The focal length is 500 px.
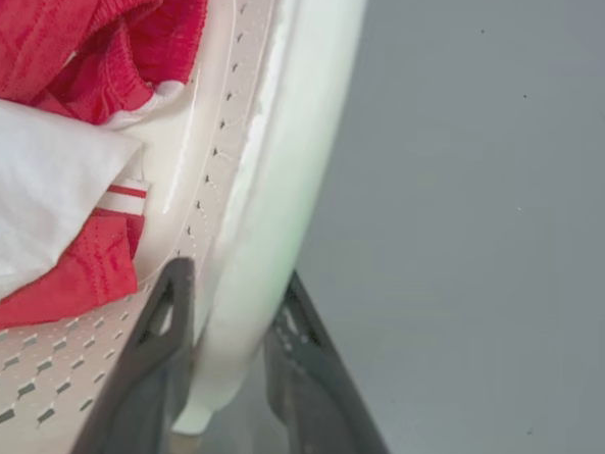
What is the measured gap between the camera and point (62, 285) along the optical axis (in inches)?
7.30

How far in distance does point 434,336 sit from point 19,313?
322 mm

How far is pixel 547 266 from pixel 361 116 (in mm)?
191

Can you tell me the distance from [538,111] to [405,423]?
0.886ft

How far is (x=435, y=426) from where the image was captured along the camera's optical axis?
0.416 meters

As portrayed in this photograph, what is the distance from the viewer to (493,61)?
1.404 feet

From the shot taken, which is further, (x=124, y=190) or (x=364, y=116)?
(x=364, y=116)

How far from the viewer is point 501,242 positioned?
1.400ft

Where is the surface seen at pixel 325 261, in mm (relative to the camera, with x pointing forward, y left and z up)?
(407, -17, -28)

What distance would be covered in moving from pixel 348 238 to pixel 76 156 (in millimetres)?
260

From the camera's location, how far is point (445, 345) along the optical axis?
1.371 ft

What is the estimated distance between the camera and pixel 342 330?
0.408 m

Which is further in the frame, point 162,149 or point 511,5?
point 511,5

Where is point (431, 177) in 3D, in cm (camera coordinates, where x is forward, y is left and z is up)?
(42.0, -9.9, 3.9)

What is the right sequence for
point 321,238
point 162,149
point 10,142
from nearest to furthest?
1. point 10,142
2. point 162,149
3. point 321,238

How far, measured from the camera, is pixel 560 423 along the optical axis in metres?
0.431

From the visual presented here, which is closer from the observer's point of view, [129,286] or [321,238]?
[129,286]

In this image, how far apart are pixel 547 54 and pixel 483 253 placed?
16.7 centimetres

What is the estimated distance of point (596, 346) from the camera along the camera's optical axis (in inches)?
17.19

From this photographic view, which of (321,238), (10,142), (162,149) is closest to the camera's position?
(10,142)

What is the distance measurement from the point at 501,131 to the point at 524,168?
35mm

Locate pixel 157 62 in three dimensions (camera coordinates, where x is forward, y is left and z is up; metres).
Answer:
(0.224, 0.067, 0.076)

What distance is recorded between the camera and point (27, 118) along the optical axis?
0.569ft
